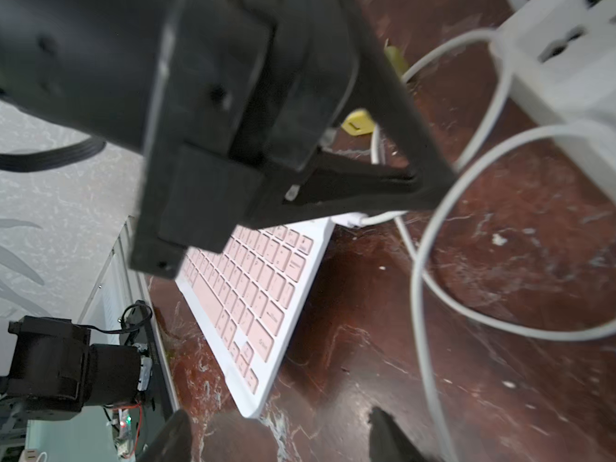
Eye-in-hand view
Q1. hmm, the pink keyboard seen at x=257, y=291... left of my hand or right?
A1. left

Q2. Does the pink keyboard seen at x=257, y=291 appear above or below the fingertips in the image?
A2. above

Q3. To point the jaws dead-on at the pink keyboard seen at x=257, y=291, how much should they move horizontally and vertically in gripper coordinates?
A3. left by 16 millimeters, down by 40 millimeters

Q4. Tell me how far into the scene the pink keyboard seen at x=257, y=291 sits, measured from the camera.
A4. 224 millimeters

